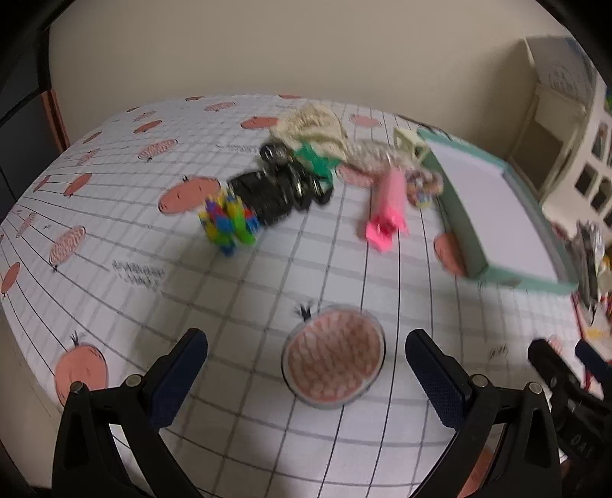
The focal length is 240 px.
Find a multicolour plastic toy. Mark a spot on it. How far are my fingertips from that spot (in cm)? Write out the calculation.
Where the fingertips would meet: at (304, 325), depth: about 13.1 cm
Multicolour plastic toy: at (224, 217), depth: about 15.9 cm
Forward = object depth - fingertip depth = 15.9 - 13.1 = 2.8 cm
Right of the fingertips: about -5.7 cm
Down from the fingertips: about -6.8 cm
Distance = sqrt(forward^2 + right^2 + down^2) = sqrt(2.8^2 + (-5.7)^2 + (-6.8)^2) = 9.3 cm
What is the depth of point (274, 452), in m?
0.102
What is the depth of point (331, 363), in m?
0.137
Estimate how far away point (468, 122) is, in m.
0.432
